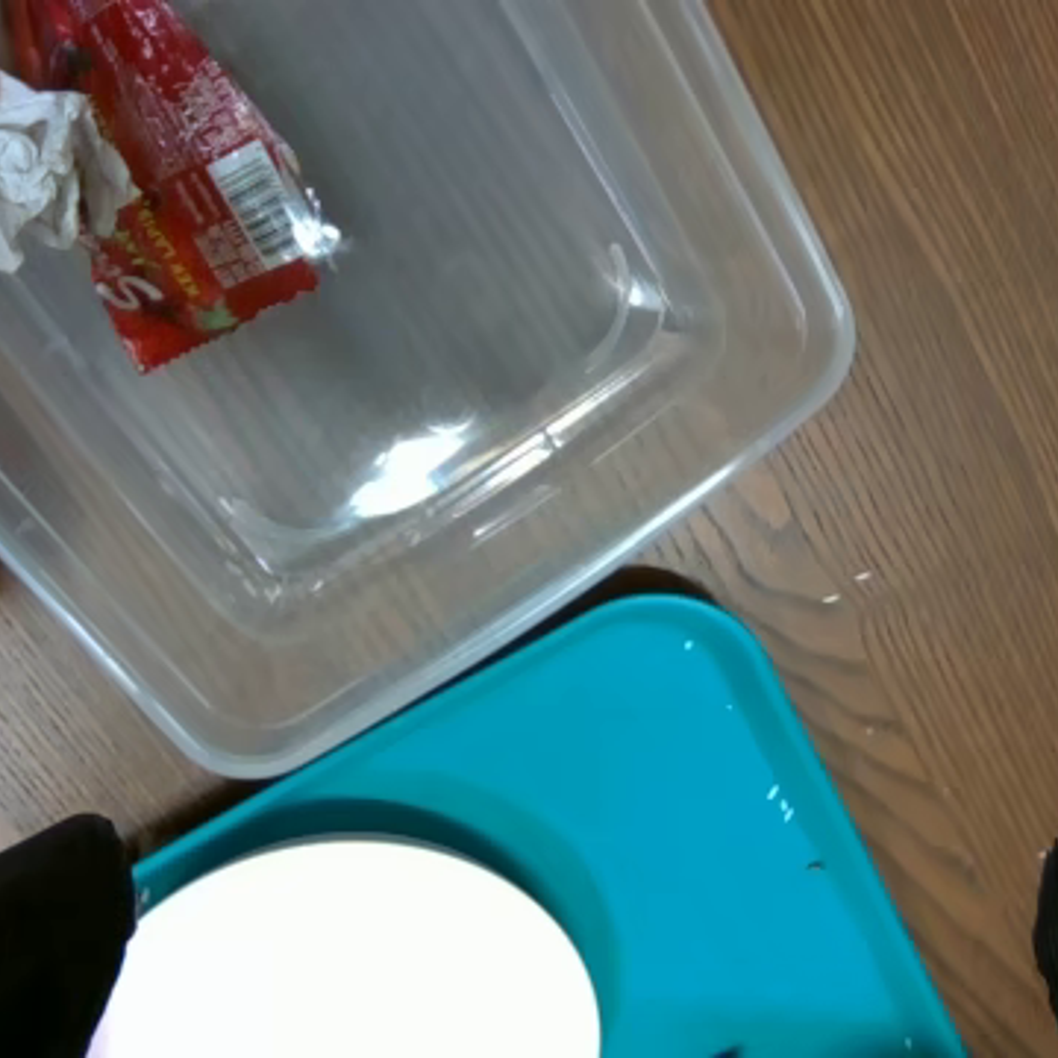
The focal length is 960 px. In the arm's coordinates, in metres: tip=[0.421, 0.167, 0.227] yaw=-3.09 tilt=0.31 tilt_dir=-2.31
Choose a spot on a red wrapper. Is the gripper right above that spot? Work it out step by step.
Red wrapper: at (216, 248)
Going straight down, the gripper lands at: (433, 467)
Offset right in the picture ≈ -0.060 m
Offset up in the picture ≈ 0.068 m
Picture right, in the arm's axes = (cos(yaw), sin(yaw)) = (cos(-3.09), sin(-3.09)) = (-0.999, -0.052)
Picture up, in the arm's axes = (-sin(yaw), cos(yaw)) = (0.052, -0.999)
Move = offset right · picture right + offset up · picture up = -0.060 · (-0.999, -0.052) + 0.068 · (0.052, -0.999) = (0.063, -0.065) m
New position = tip + move = (0.421, 0.167) + (0.063, -0.065) = (0.484, 0.102) m
Length of the move = √(0.063² + (-0.065)²) = 0.091 m
Lined up (within 0.02 m)? 0.091 ≥ 0.02, so no
